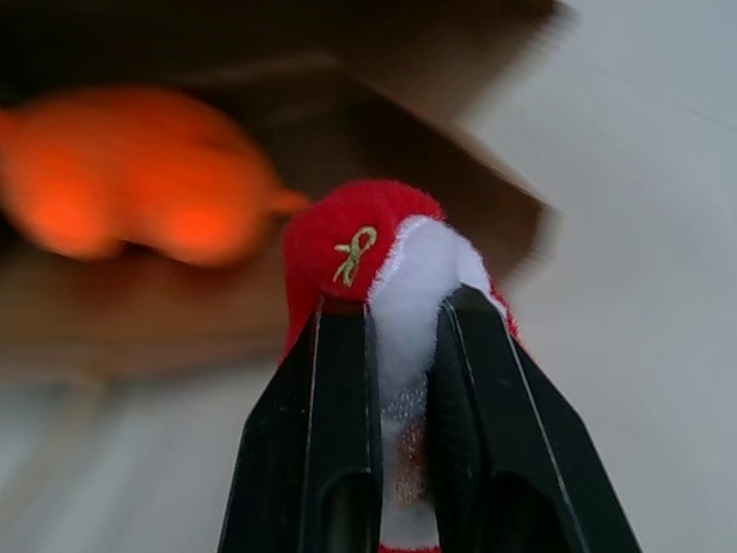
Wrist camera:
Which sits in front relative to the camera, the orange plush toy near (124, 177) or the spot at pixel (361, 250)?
spot at pixel (361, 250)
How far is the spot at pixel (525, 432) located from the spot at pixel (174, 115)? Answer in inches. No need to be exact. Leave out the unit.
7
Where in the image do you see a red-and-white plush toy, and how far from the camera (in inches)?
(361, 249), 3 inches
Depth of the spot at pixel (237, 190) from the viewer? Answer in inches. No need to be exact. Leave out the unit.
7
